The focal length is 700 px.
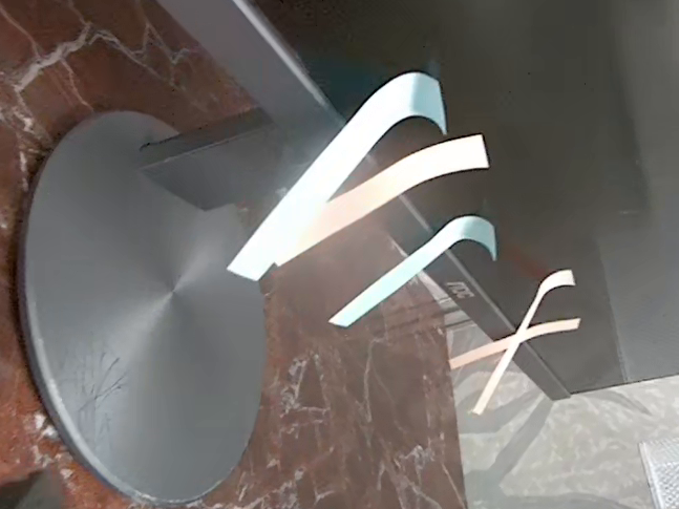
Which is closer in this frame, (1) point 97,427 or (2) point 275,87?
(2) point 275,87

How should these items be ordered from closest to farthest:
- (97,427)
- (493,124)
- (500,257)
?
(493,124) → (500,257) → (97,427)

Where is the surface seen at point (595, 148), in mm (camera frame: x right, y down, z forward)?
(84, -33, 224)

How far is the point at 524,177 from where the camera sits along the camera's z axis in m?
0.24

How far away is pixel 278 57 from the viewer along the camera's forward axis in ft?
0.55

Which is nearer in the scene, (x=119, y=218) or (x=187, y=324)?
(x=119, y=218)

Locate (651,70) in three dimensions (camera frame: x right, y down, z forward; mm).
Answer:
(88, -48, 187)

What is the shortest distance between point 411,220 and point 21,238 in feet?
0.58

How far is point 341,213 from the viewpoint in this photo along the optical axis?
0.746 ft

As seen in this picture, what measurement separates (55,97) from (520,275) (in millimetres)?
251

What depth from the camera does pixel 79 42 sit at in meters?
0.40

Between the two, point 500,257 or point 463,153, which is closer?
point 463,153

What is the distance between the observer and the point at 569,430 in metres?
0.92

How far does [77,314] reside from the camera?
34.1cm

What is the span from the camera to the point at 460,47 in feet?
0.57

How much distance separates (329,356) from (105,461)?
288mm

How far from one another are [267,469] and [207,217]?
0.516 ft

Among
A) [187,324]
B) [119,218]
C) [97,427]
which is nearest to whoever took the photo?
[97,427]

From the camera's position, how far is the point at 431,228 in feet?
0.88

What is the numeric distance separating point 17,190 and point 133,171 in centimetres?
6.9

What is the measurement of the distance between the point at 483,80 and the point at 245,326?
313mm

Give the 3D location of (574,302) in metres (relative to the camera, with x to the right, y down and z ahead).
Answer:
(0.121, 0.021, 0.364)

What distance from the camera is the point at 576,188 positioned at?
0.25 metres
